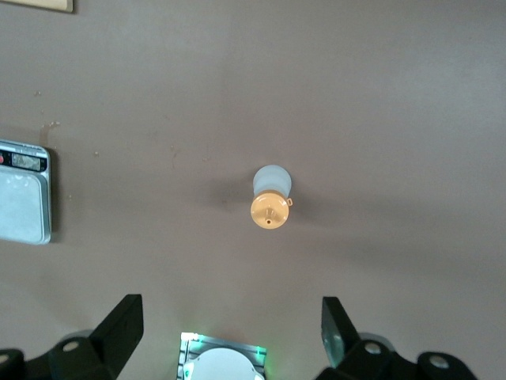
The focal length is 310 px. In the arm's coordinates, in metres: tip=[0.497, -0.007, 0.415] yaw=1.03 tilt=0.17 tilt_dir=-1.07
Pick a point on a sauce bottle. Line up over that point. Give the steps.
Sauce bottle: pixel (271, 197)
Spot straight below the gripper: (265, 166)
Gap right in the picture ≈ 0.014 m
Gap up in the picture ≈ -0.016 m
Picture right, in the arm's axes = (cos(yaw), sin(yaw)) = (cos(1.03), sin(1.03)) = (0.515, 0.857)
Picture up, in the arm's axes = (-sin(yaw), cos(yaw)) = (-0.857, 0.515)
Move = gap right · picture right + gap up · picture up = 0.014 · (0.515, 0.857) + (-0.016) · (-0.857, 0.515) = (0.021, 0.004) m
Goal = tip + move = (0.497, -0.007) + (0.021, 0.004) = (0.518, -0.003) m
Length of the move = √(0.021² + 0.004²) = 0.021 m
Lined up to begin with (within 0.02 m)? 0.021 ≥ 0.02, so no
